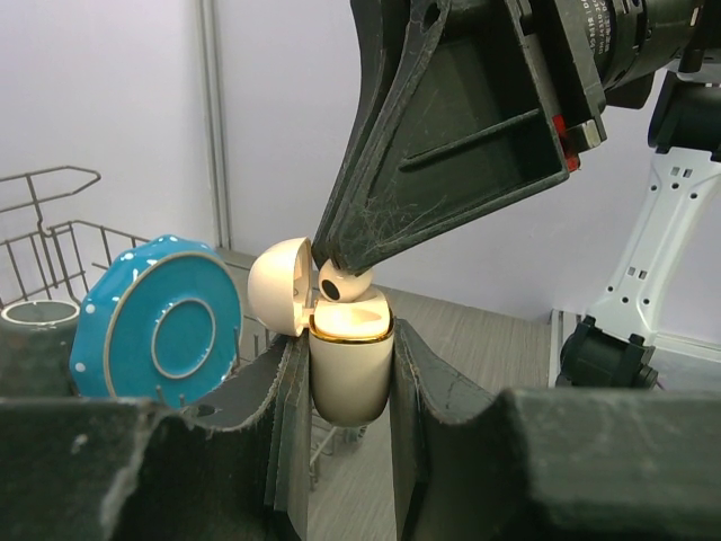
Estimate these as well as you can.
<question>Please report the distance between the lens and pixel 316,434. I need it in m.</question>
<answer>0.508 m</answer>
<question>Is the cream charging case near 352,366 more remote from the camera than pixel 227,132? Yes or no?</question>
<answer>no</answer>
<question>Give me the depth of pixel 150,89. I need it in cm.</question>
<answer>77.0 cm</answer>
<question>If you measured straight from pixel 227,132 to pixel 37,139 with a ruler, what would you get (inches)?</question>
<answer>14.6 in</answer>
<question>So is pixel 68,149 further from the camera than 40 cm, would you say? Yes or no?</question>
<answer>yes</answer>
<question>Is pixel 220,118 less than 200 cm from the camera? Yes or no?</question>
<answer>yes</answer>
